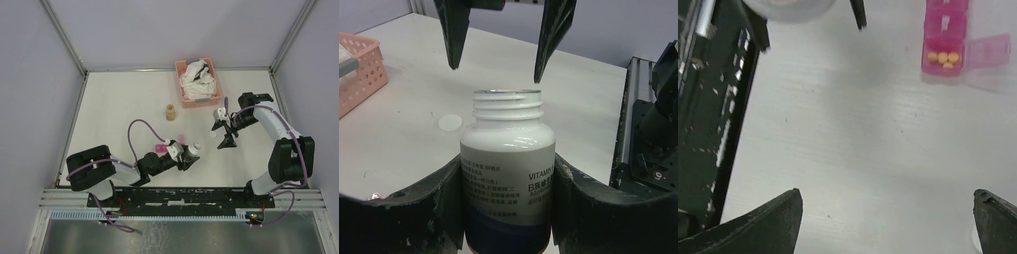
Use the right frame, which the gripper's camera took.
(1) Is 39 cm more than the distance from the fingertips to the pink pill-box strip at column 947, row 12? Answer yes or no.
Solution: yes
